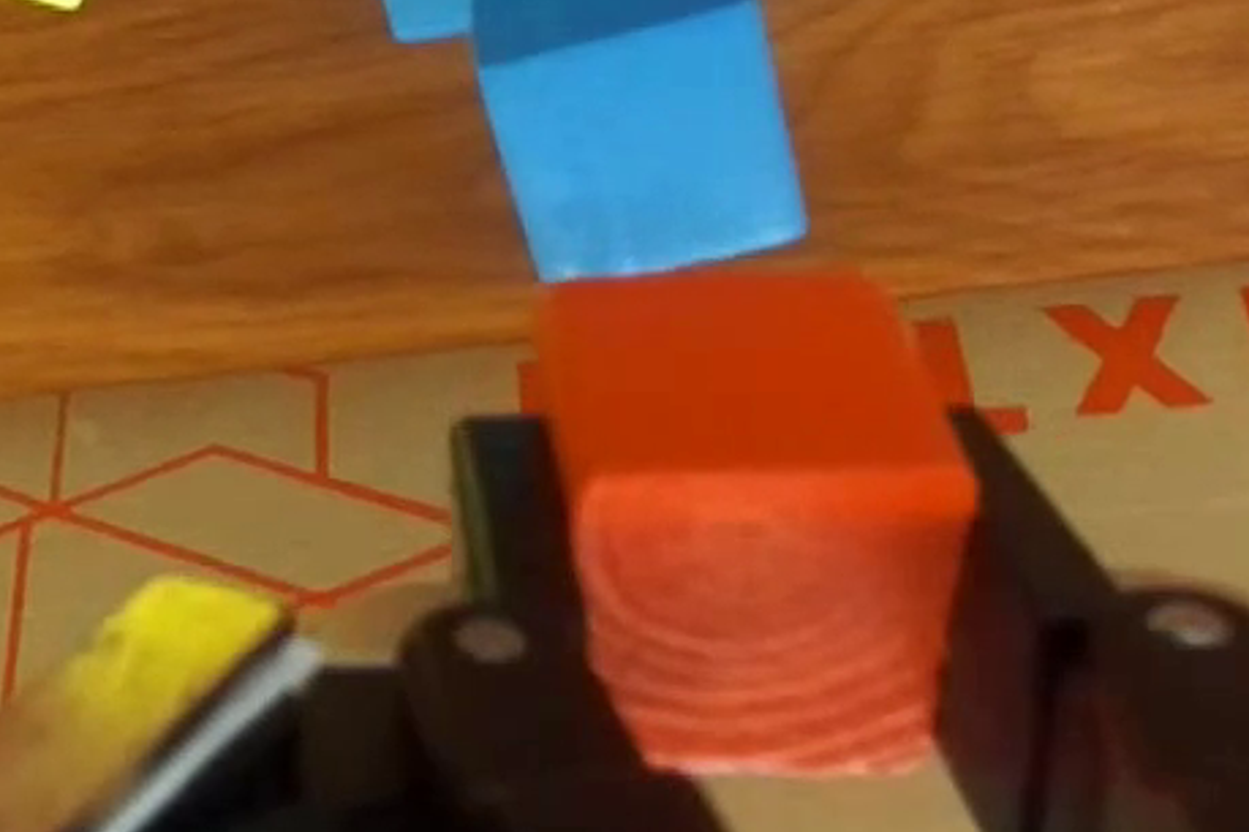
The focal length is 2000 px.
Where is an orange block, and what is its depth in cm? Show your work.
Pixel: (741, 403)
Edge pixels: (749, 273), (772, 770)
Size in the image = √((772 - 749)² + (770 - 273)²) = 498 px
Physical size ≈ 4.2 cm
Distance from the camera = focal length · physical size / size in the image = 2000 · 4.2 / 498 = 16.9 cm
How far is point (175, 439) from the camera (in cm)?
35.5
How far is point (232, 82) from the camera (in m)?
0.305
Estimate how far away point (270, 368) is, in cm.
34.1
